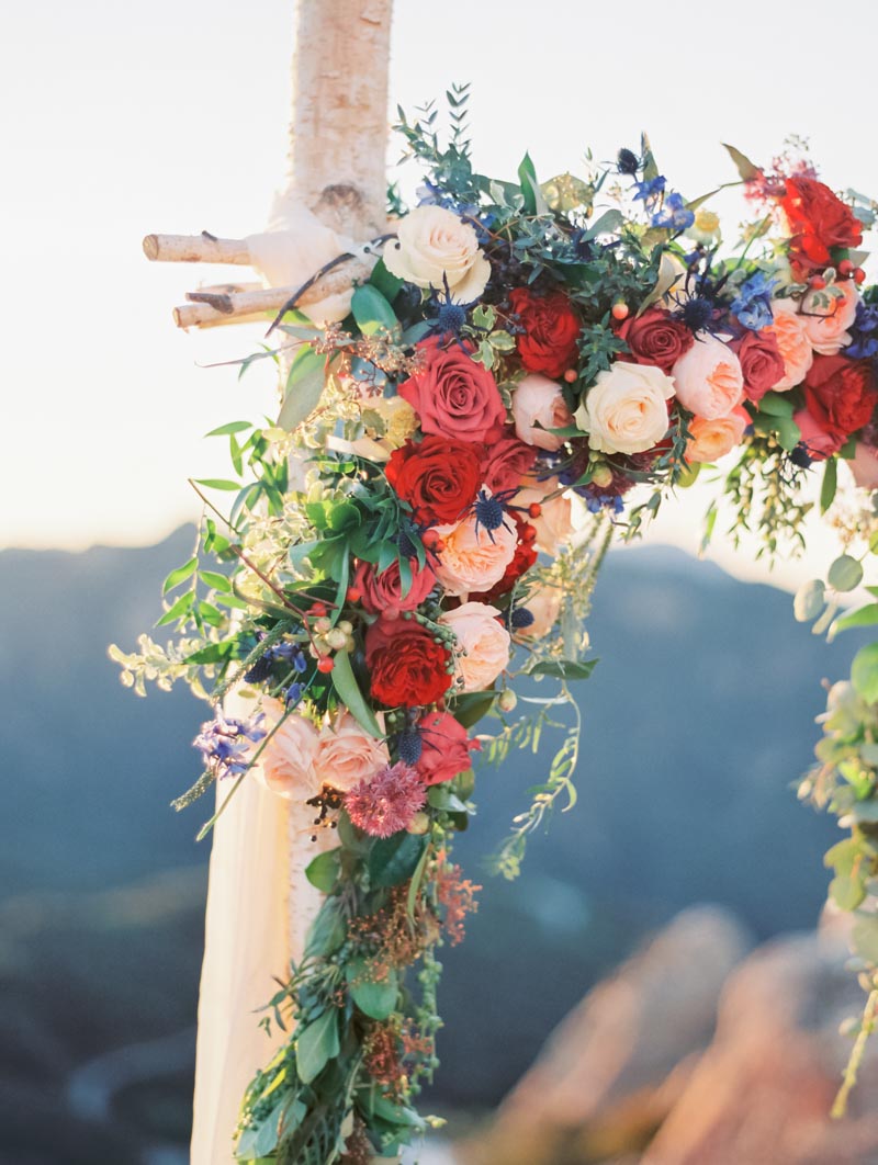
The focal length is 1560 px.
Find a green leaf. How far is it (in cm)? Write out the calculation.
Pixel: (353, 694)
Endpoints: (334, 656), (376, 738)
Span in pixels = √((376 − 334)² + (738 − 656)²) = 92 px
Actual span ≈ 6.0 cm
Distance from the camera = focal length × actual span / span in pixels = 1560 × 6.0 / 92 = 101.7 cm
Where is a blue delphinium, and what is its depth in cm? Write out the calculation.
Pixel: (228, 744)
Endpoints: (204, 765), (262, 715)
Span in pixels = √((262 − 204)² + (765 − 715)²) = 77 px
Actual span ≈ 4.9 cm
Distance from the camera = focal length × actual span / span in pixels = 1560 × 4.9 / 77 = 99.3 cm
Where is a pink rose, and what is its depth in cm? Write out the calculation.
Pixel: (454, 395)
Endpoints: (417, 346), (498, 437)
Span in pixels = √((498 − 417)² + (437 − 346)²) = 122 px
Actual span ≈ 7.9 cm
Distance from the camera = focal length × actual span / span in pixels = 1560 × 7.9 / 122 = 101.0 cm
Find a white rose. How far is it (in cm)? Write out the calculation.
Pixel: (439, 252)
Endpoints: (396, 227), (486, 282)
Span in pixels = √((486 − 396)² + (282 − 227)²) = 105 px
Actual span ≈ 6.9 cm
Distance from the camera = focal length × actual span / span in pixels = 1560 × 6.9 / 105 = 102.5 cm
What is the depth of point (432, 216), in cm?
102.6
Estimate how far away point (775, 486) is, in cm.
122.1
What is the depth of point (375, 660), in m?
1.02
